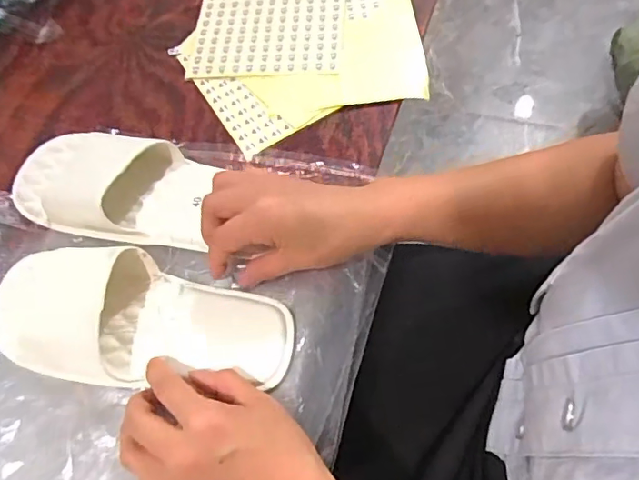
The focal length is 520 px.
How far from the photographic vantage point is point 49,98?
541 mm

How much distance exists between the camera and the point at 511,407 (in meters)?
0.34

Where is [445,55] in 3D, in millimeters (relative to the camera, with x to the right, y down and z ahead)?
(344, -499, 1404)

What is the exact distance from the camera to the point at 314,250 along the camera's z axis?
37.7 cm

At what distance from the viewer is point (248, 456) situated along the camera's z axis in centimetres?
31.1

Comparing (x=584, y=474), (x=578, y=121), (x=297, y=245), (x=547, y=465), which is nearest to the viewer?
(x=584, y=474)

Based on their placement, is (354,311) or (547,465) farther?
(354,311)

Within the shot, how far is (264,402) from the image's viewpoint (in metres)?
0.35

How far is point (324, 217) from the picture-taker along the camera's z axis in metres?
0.37

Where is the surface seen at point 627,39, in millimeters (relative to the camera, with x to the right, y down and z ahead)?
(668, -434, 1104)

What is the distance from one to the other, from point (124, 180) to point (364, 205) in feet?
0.64

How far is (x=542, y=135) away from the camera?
1310 mm

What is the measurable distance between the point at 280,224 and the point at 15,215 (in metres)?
0.26

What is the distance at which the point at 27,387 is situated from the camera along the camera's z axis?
1.287 ft

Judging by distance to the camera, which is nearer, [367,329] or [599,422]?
[599,422]

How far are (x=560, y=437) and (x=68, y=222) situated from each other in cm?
39.7

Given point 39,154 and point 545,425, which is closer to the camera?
point 545,425

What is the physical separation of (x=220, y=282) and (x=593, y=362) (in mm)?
279

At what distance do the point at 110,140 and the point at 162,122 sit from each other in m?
0.06

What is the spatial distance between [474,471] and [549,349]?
181 millimetres

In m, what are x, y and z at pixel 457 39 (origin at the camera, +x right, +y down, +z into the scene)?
(0.383, -0.554, 1.432)

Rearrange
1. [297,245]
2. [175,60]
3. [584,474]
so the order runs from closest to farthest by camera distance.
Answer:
[584,474], [297,245], [175,60]

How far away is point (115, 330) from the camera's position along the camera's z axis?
40.3 centimetres
